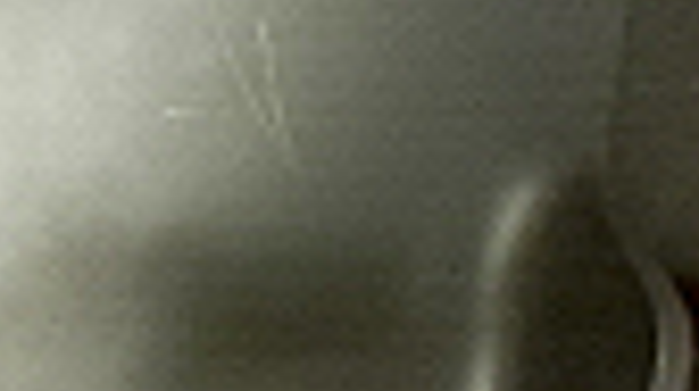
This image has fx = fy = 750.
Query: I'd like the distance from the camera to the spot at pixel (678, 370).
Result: 211 mm.
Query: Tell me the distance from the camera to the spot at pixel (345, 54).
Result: 231 mm.
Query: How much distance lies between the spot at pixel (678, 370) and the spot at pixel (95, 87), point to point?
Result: 179 mm.
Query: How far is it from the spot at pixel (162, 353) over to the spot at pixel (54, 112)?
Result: 77 mm.
